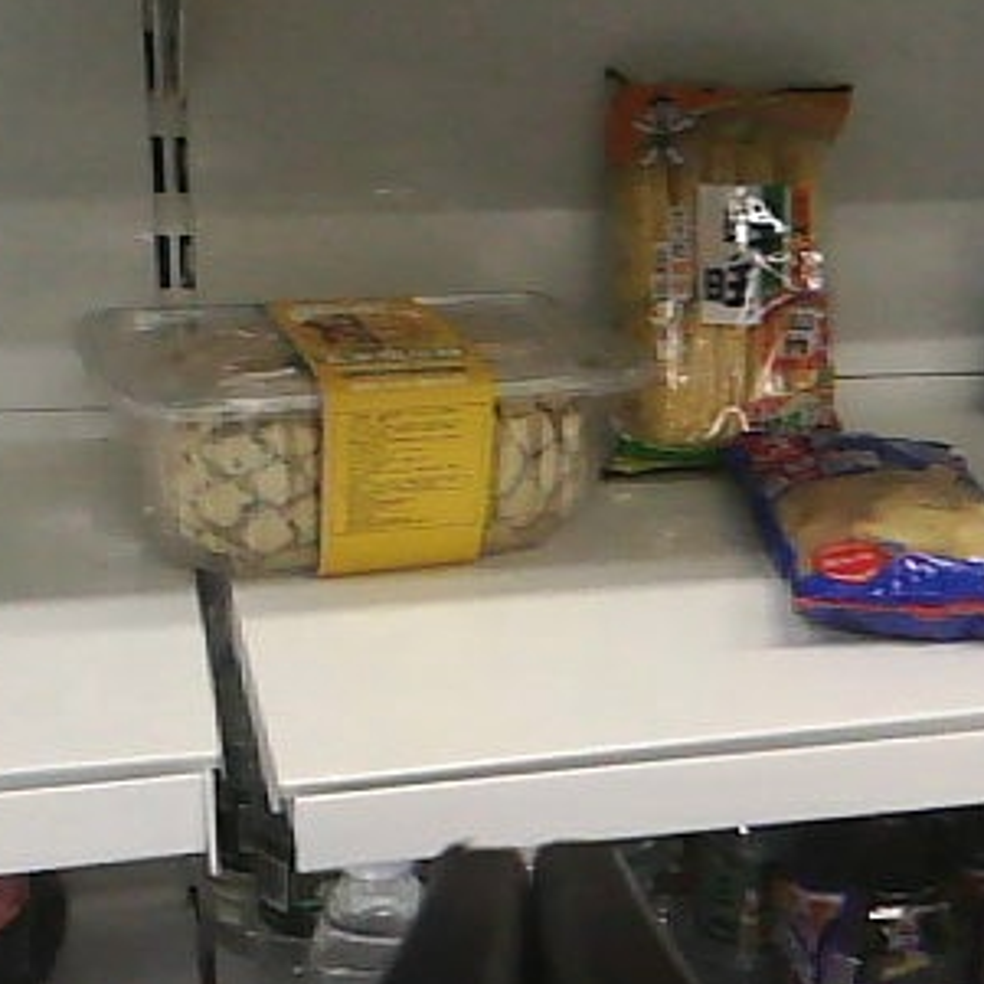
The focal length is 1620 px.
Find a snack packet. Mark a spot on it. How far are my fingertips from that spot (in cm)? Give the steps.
Where the fingertips would meet: at (543, 964), depth ≈ 12.0 cm
Snack packet: at (711, 168), depth ≈ 81.5 cm
Ahead = object depth - fingertip depth = 81.5 - 12.0 = 69.5 cm
Right of the fingertips ≈ 8.4 cm
Down from the fingertips ≈ -22.8 cm
Distance = √(ahead² + right² + down²) = √(69.5² + 8.4² + (-22.8)²) = 73.6 cm
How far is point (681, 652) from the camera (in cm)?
64.0
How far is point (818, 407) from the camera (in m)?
0.836
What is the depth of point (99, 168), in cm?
79.5
